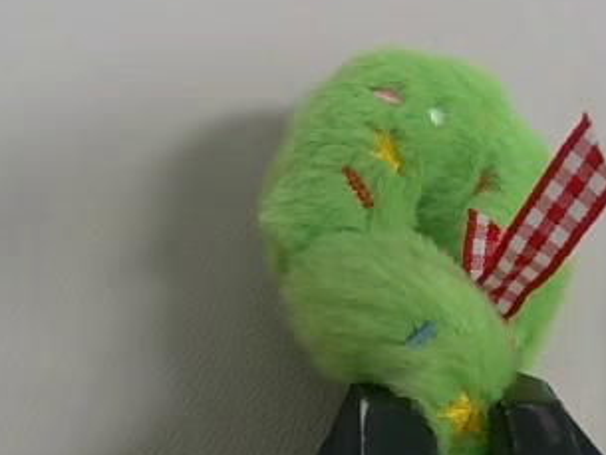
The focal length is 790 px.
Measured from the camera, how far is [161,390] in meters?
0.110

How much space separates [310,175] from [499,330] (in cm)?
3.2

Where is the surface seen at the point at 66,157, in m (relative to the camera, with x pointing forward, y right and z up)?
(0.133, -0.038, 0.011)

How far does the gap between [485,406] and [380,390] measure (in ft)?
0.037

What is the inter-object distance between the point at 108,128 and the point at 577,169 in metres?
0.078

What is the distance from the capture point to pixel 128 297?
11.9 centimetres

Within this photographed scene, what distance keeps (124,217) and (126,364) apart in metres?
0.026

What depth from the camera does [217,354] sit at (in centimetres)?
11.5

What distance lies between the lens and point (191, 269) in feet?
0.405

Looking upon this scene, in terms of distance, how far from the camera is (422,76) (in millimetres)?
115

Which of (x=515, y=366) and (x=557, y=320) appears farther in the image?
(x=557, y=320)

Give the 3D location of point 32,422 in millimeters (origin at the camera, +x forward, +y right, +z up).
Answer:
(105, -36, -26)

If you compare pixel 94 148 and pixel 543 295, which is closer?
pixel 543 295

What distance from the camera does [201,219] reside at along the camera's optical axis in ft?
0.424

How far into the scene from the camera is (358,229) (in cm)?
10.0

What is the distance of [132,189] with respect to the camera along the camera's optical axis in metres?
0.131

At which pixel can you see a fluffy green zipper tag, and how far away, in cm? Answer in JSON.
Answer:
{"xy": [386, 243], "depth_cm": 9.6}
